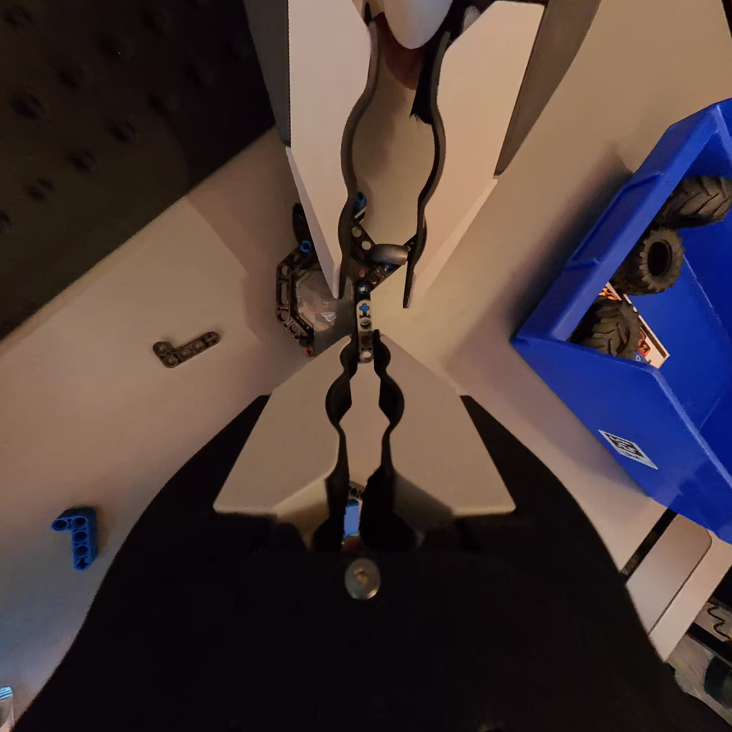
Pixel (642, 82) vs pixel (13, 206): how much deeper into the scene is the first?
(A) 5 inches (B) 2 inches (C) 18 inches (D) 9 inches

(A) 5 inches

depth from camera for pixel (260, 301)
(A) 4 inches (B) 7 inches (C) 2 inches (D) 1 inch

(B) 7 inches

Of the two, pixel (187, 125) and pixel (444, 443), which is closest to the camera?
(A) pixel (444, 443) (B) pixel (187, 125)

(A) pixel (444, 443)

